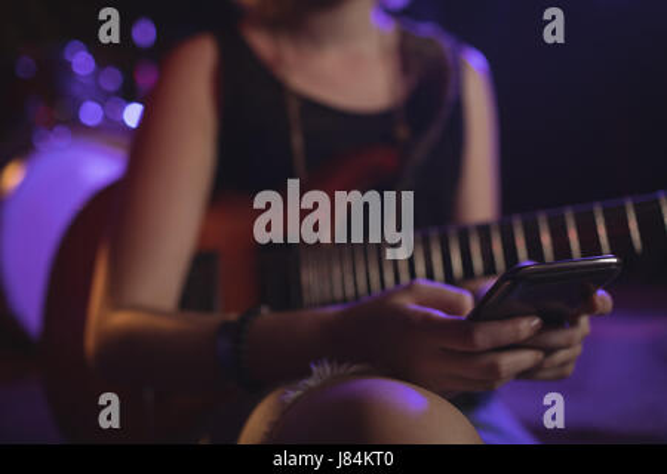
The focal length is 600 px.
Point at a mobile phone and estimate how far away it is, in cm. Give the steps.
Position in the image: (547, 289)
Endpoints: (470, 313), (621, 265)
Span in pixels = sqrt((621 - 470)**2 + (313 - 265)**2) = 158 px
Physical span ~ 11.2 cm
Depth = focal length * physical span / span in pixels = 600 * 11.2 / 158 = 42.5 cm
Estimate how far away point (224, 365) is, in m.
0.603
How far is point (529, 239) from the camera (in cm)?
59.1
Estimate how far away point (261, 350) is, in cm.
58.1
